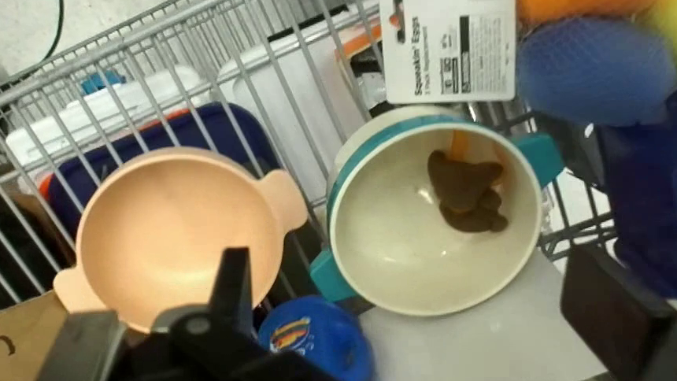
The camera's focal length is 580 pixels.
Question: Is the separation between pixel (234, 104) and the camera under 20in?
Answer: no

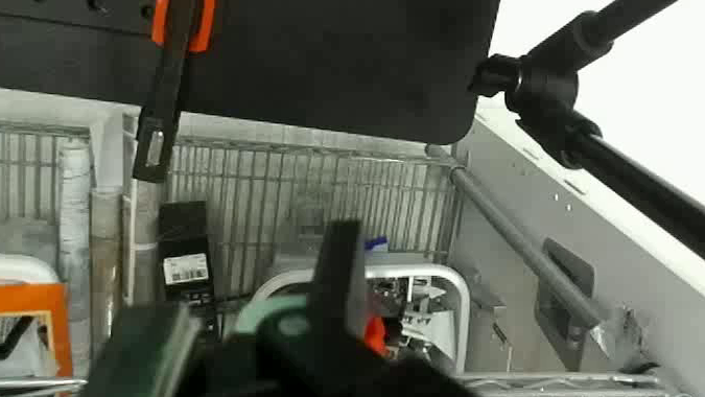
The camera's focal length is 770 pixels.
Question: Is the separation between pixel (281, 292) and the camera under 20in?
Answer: no

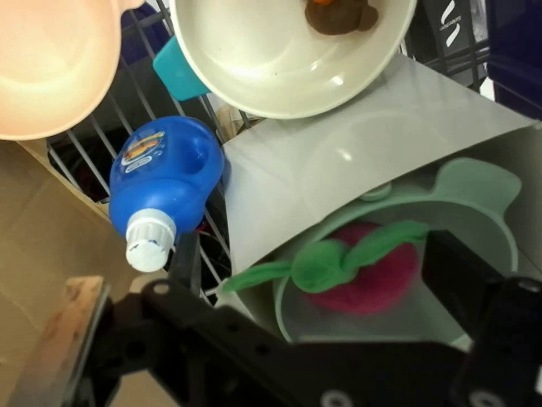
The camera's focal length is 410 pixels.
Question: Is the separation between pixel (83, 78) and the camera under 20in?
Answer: yes

